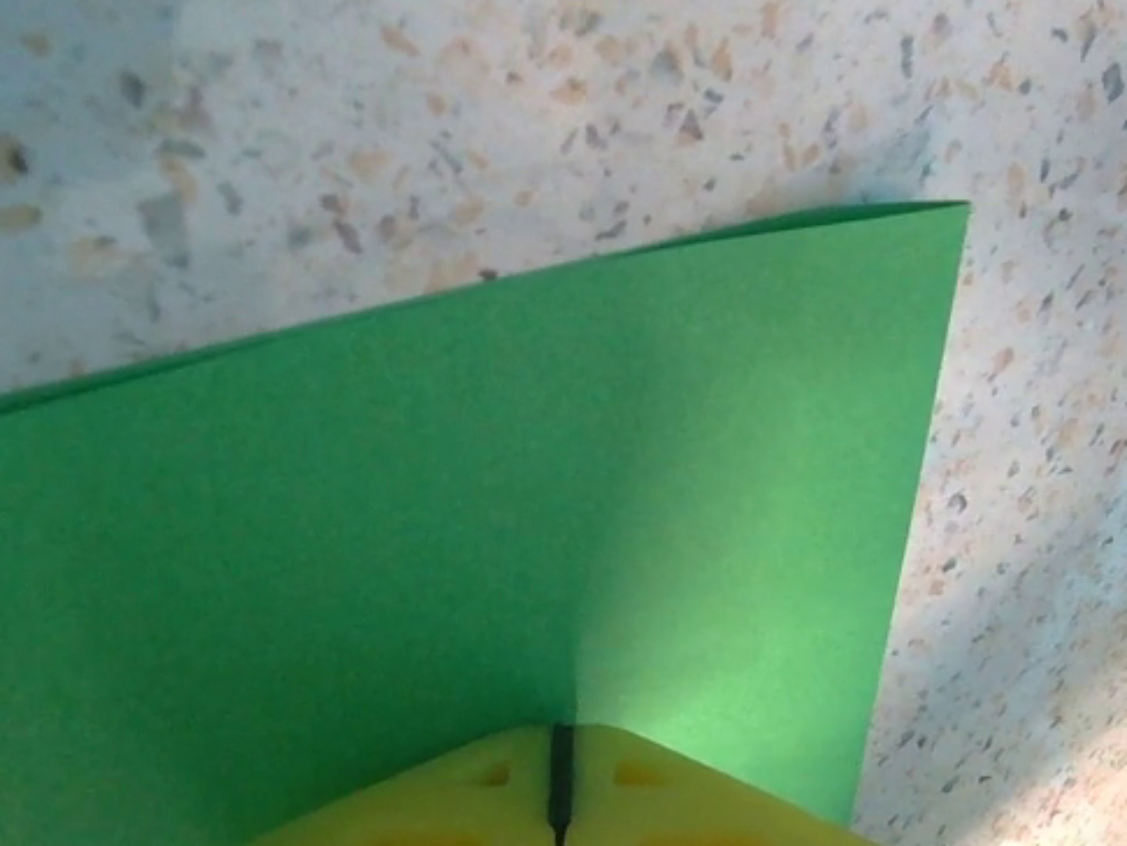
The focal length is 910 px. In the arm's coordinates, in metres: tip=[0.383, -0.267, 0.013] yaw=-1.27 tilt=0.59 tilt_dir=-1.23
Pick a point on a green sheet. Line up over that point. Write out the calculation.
Green sheet: at (142, 612)
Where the gripper would land: (552, 765)
Gap right in the picture ≈ -0.034 m
Gap up in the picture ≈ 0.033 m
Picture right, in the arm's axes = (cos(yaw), sin(yaw)) = (cos(-1.27), sin(-1.27)) = (0.296, -0.955)
Picture up, in the arm's axes = (-sin(yaw), cos(yaw)) = (0.955, 0.296)
Move = gap right × picture right + gap up × picture up = -0.034 × (0.296, -0.955) + 0.033 × (0.955, 0.296) = (0.021, 0.042) m
Goal = tip + move = (0.383, -0.267) + (0.021, 0.042) = (0.404, -0.225) m
Distance to move = √(0.021² + 0.042²) = 0.047 m
Lined up to begin with (within 0.02 m)? 0.047 ≥ 0.02, so no
